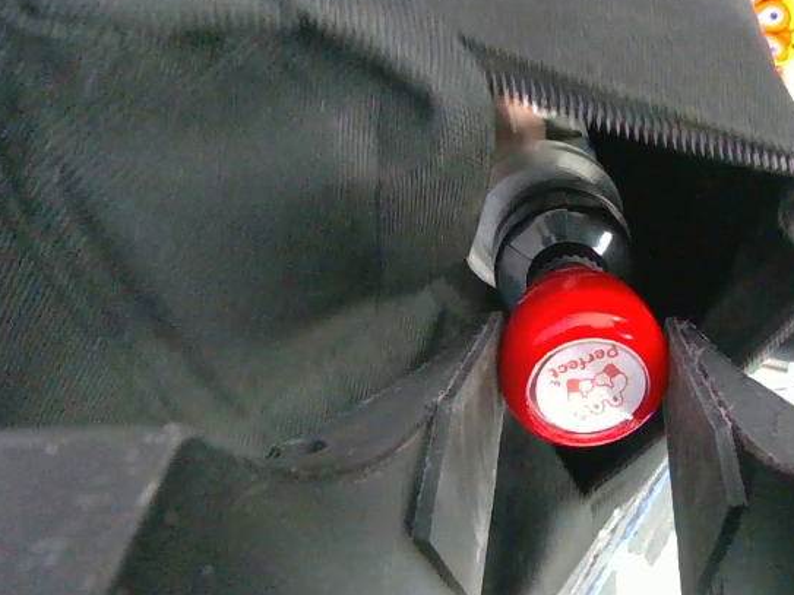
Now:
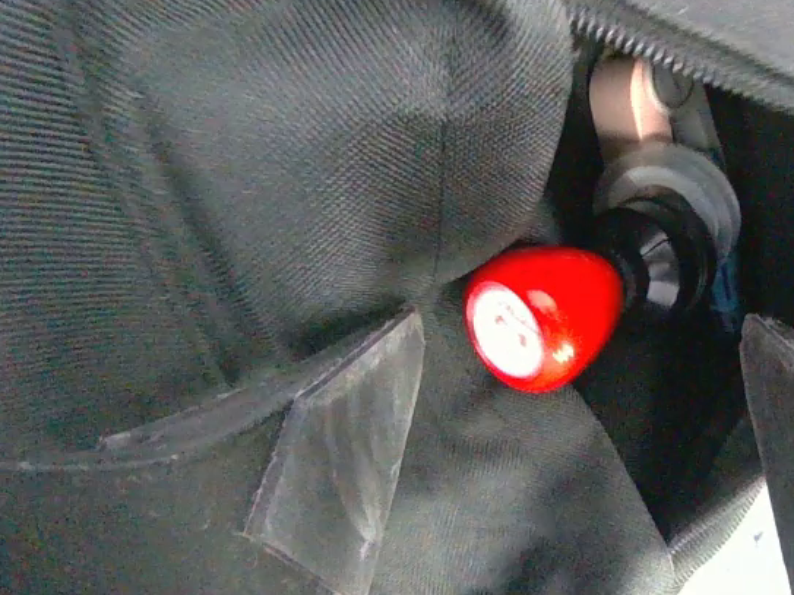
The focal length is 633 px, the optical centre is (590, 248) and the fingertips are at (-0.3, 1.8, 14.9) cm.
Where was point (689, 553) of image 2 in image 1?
[606, 500]
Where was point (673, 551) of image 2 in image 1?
[591, 500]
